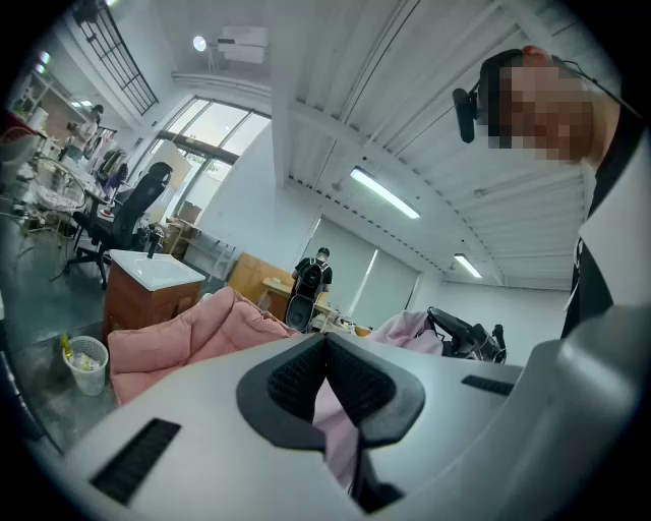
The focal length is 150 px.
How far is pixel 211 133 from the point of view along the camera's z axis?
10.460ft

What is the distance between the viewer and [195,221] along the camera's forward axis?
2.894 m

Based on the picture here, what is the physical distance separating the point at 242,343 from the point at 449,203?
305.1 centimetres

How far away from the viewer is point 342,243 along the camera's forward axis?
3978 millimetres

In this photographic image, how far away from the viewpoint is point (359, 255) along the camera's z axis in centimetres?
413.2

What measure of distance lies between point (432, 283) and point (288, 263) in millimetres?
4814

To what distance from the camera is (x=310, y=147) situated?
2181 millimetres

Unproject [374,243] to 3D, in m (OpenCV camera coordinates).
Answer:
(1.406, -0.422, 4.145)

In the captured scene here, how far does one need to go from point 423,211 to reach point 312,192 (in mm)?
2474

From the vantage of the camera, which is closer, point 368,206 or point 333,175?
point 333,175

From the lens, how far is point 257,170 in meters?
3.274

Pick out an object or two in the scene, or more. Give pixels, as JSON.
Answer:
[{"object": "pink cloth", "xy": [331, 422]}]

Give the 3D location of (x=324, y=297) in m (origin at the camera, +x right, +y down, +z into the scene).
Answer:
(0.018, 0.822, 3.200)

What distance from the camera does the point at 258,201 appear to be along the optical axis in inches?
129.58

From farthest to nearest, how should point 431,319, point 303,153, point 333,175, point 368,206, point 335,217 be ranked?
point 335,217, point 368,206, point 333,175, point 303,153, point 431,319

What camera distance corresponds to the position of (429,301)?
15.223ft

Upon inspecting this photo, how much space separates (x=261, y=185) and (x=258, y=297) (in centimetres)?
259.3
